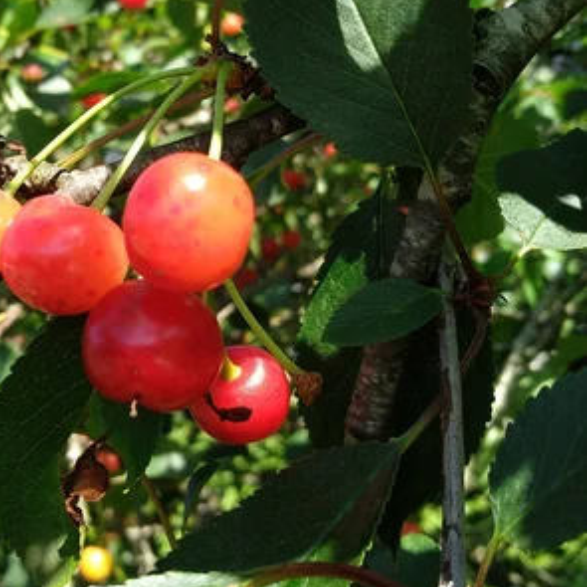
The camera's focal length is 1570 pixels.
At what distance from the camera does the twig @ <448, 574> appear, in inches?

8.5

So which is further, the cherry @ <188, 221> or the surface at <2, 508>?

surface at <2, 508>

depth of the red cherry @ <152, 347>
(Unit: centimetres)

21.8

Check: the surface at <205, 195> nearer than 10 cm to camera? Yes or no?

no

